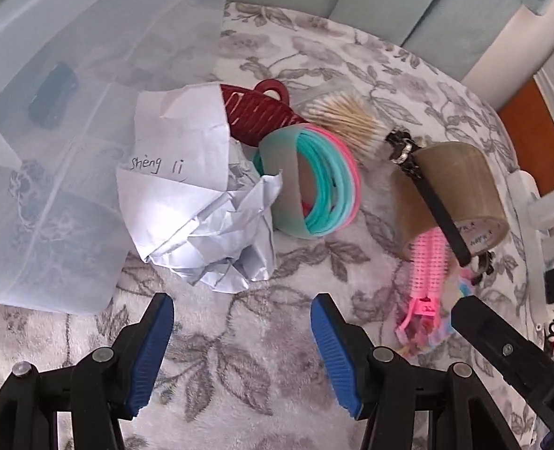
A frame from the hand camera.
Taking depth into account, the surface at (393, 41) and the surface at (142, 444) are 49.7 centimeters apart.
Taking depth into account, the surface at (327, 301) and the surface at (199, 267) are 5.7 centimeters apart.
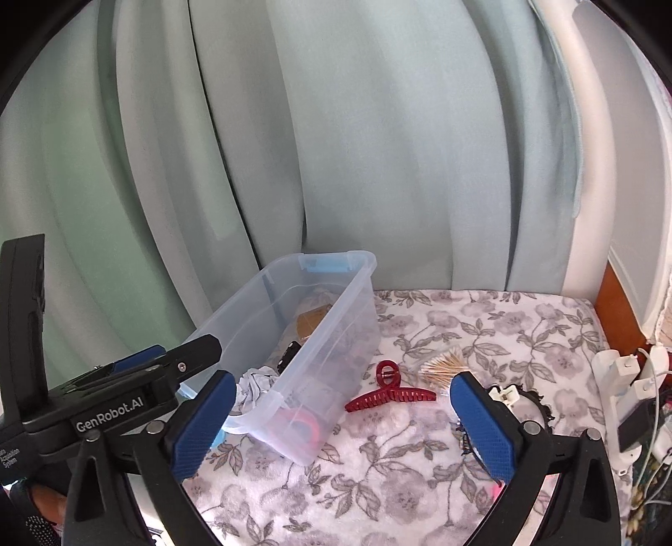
Taking depth into account, the surface at (165, 306) and the pale green pleated curtain located at (378, 147) are 45.8 centimeters apart.
Taking depth into account, the surface at (276, 303) and the surface at (408, 345) are 24.7 centimeters apart.
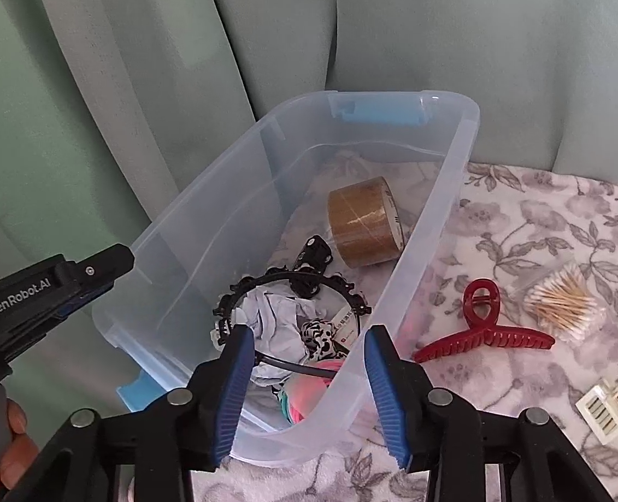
Taking depth into account, the floral bedspread located at (573, 215) and the brown tape roll located at (363, 223) are 26.8 centimeters apart.
Taking depth into account, the green curtain located at (136, 24) and the surface at (348, 122) are 24.1 centimeters apart.
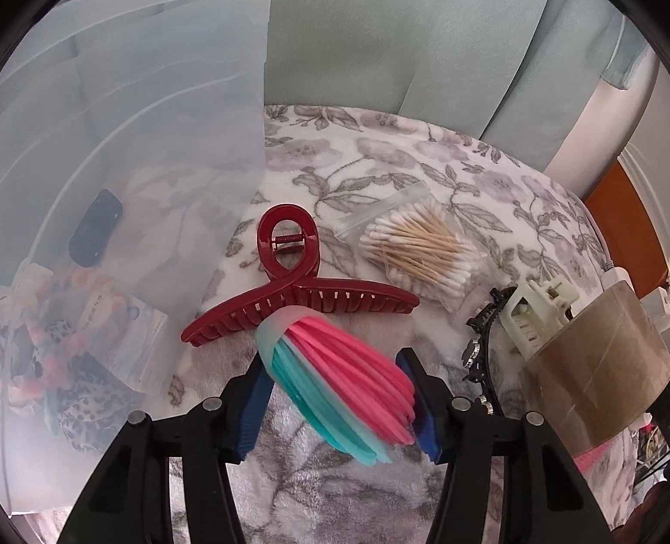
Taking depth into account, the surface at (298, 269) and the surface at (522, 204) are 25.6 centimeters apart.
Taking depth into account, the surface at (487, 246) and the surface at (328, 395) are 18.0 centimeters apart.
